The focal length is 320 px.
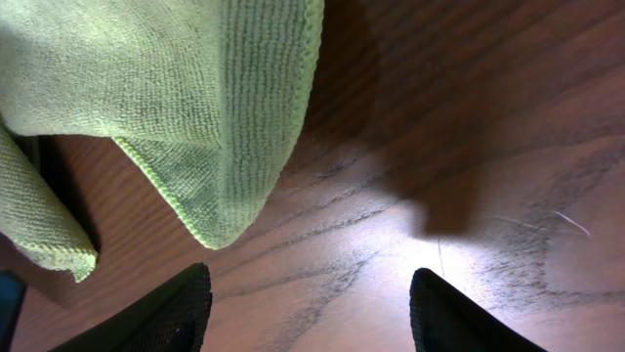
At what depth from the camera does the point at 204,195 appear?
114 millimetres

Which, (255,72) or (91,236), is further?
(91,236)

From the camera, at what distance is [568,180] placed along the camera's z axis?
0.09 meters

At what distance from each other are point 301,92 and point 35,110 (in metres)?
0.13

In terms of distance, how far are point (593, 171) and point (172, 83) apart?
137 millimetres

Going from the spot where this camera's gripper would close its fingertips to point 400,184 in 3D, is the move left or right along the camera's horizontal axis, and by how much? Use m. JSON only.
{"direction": "right", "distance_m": 0.031}

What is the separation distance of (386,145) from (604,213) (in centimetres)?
6.4

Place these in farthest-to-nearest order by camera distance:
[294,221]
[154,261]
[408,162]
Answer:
[154,261] → [294,221] → [408,162]

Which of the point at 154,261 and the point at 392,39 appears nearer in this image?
the point at 392,39

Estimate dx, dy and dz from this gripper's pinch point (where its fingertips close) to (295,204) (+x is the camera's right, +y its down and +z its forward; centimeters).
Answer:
(-0.5, -2.3, 2.7)

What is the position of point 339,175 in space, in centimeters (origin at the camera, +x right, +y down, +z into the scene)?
(1.1, 0.0, 11.2)

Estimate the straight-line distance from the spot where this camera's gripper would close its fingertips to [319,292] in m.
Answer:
0.04

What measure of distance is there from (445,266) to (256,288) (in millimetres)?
80

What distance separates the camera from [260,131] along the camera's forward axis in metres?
0.09

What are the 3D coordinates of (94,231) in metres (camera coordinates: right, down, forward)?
(-0.114, 0.030, 0.167)

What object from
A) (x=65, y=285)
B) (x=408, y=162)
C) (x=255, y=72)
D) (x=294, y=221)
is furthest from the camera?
(x=65, y=285)

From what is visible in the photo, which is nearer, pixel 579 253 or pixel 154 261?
pixel 579 253

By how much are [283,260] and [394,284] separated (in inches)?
1.76

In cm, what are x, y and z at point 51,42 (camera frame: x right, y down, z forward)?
(-10.6, -5.4, 12.9)

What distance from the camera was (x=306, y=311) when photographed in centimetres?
13.6

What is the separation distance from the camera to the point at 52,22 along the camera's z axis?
4.95 inches

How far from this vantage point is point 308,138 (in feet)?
0.37

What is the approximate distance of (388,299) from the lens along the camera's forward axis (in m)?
0.12

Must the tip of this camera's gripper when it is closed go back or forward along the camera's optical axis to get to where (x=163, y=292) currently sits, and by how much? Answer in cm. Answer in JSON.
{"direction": "back", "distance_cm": 2.2}

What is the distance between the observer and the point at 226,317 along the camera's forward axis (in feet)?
0.51

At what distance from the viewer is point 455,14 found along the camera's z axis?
0.09 meters

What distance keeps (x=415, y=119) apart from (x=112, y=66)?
0.11m
